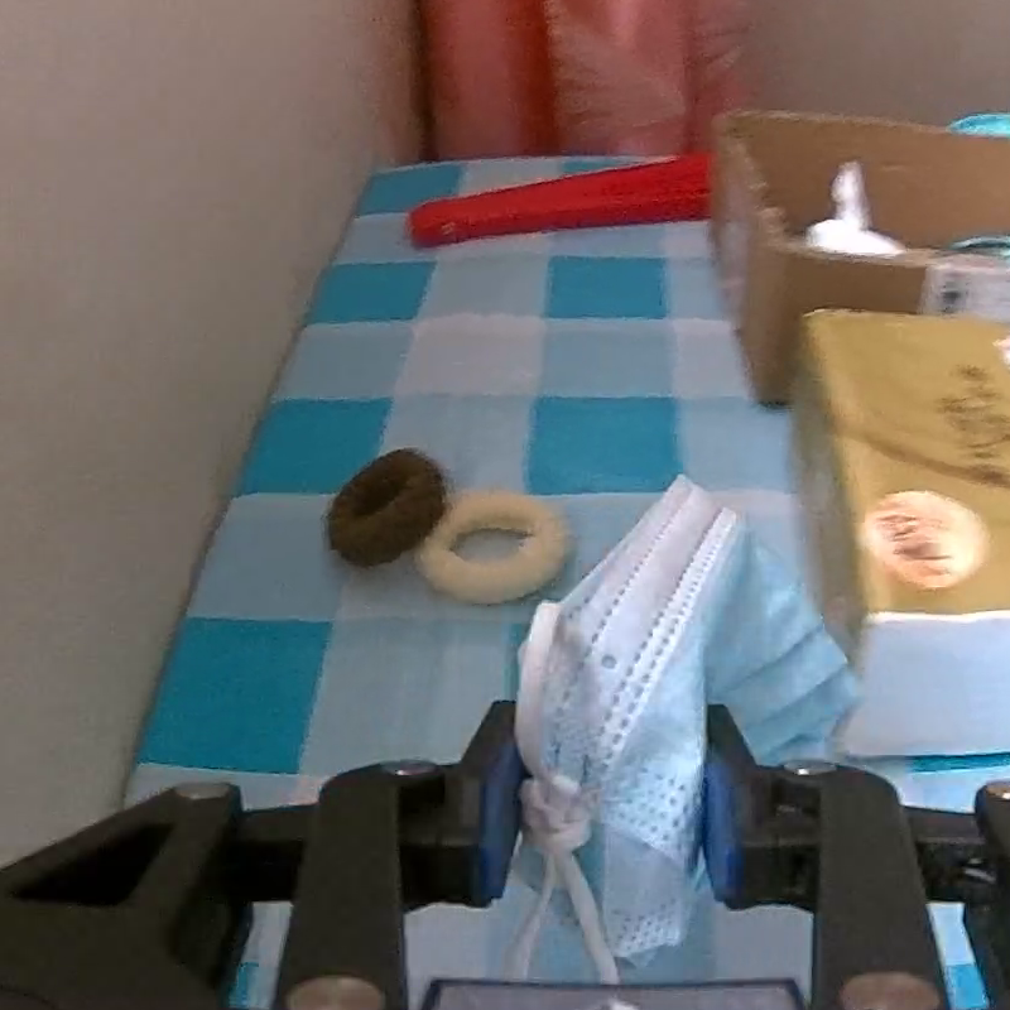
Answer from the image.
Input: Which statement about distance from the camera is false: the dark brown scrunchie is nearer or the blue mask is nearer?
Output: the dark brown scrunchie is nearer
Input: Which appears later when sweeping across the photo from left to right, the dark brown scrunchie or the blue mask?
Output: the blue mask
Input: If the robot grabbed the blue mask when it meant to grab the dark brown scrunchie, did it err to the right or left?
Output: right
